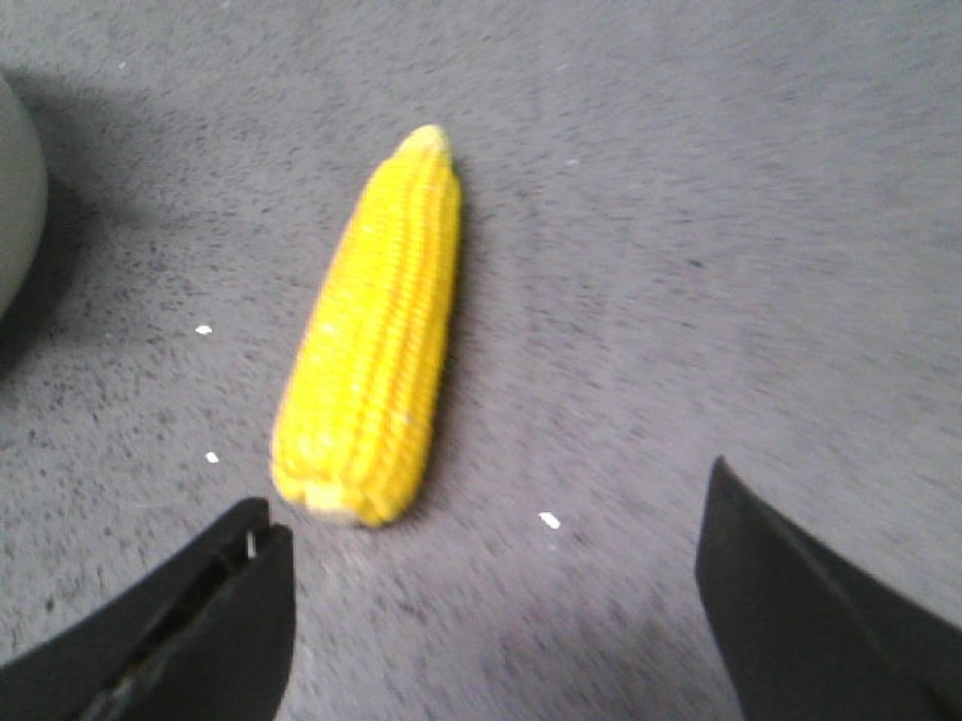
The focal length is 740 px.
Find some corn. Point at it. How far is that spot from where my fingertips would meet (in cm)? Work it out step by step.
Where the fingertips would meet: pixel (495, 546), depth ≈ 11.7 cm
Corn: pixel (355, 413), depth ≈ 23.6 cm
Forward = object depth − fingertip depth = 23.6 − 11.7 = 11.9 cm
Right of the fingertips ≈ -4.2 cm
Down from the fingertips ≈ -0.9 cm
Total distance = √(forward² + right² + down²) = √(11.9² + (-4.2)² + (-0.9)²) = 12.7 cm
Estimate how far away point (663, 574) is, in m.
0.251
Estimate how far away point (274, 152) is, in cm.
37.2
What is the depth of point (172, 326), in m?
0.314
